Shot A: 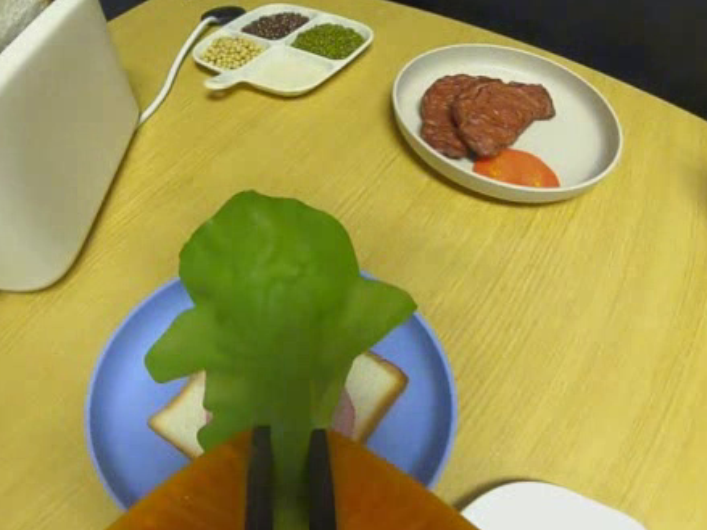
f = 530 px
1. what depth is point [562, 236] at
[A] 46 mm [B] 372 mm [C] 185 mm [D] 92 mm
B
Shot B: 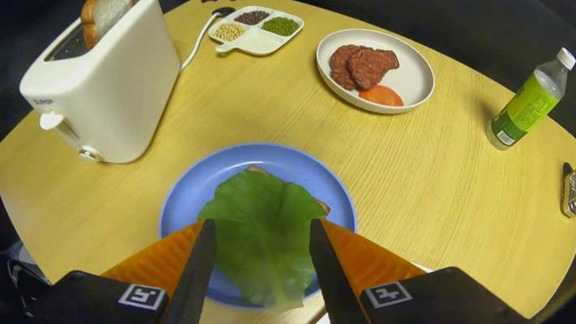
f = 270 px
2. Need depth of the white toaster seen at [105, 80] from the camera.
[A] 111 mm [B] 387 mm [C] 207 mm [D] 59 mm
C
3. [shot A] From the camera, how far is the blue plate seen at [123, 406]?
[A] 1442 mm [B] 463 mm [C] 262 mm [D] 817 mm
C
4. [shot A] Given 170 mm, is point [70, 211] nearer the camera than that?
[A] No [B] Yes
A
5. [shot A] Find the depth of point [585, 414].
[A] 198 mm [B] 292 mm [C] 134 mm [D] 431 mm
B
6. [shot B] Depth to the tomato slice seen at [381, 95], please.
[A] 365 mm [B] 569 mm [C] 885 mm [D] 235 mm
A
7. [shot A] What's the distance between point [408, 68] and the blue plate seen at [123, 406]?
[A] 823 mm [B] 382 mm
B
